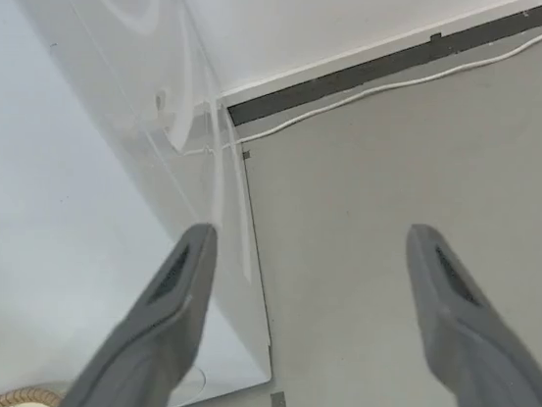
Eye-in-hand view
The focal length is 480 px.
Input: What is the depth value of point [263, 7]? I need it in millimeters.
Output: Looks like 856 mm.
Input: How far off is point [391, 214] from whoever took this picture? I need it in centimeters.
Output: About 70.3 cm.
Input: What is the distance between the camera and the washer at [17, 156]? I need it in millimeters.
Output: Maybe 313 mm.
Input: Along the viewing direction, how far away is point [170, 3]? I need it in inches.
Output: Around 27.5 in.
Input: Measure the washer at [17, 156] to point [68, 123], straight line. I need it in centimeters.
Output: That's roughly 4.2 cm.
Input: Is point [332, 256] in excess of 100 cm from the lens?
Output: No
